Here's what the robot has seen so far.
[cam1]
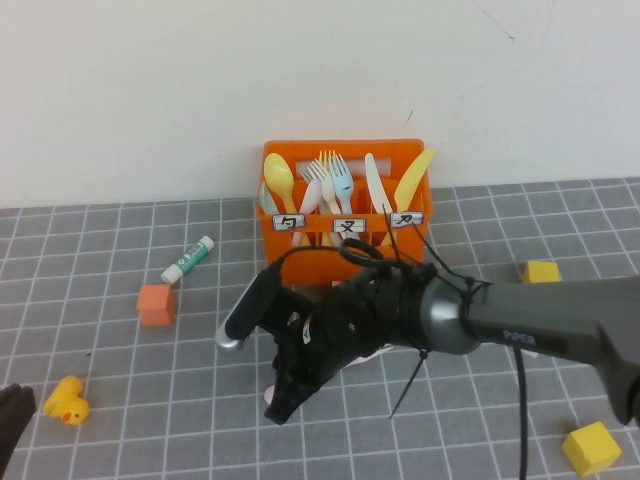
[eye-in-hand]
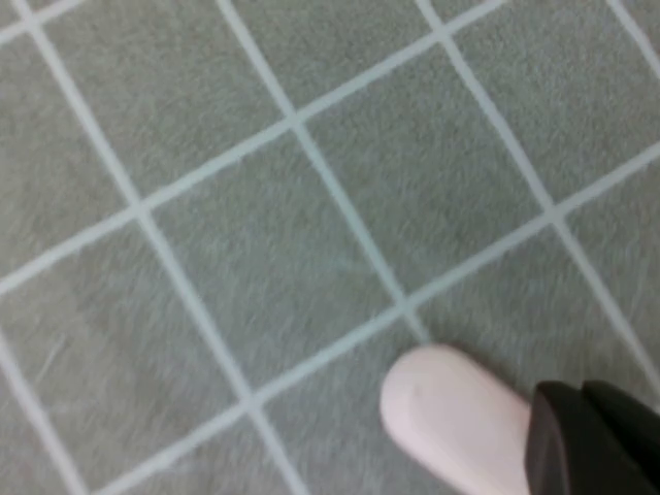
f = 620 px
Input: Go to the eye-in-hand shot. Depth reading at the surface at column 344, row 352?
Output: 0.146 meters.
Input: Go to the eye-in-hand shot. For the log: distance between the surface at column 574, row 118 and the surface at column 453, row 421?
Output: 0.080 meters.
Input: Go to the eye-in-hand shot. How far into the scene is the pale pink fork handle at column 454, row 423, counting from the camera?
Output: 0.139 meters.
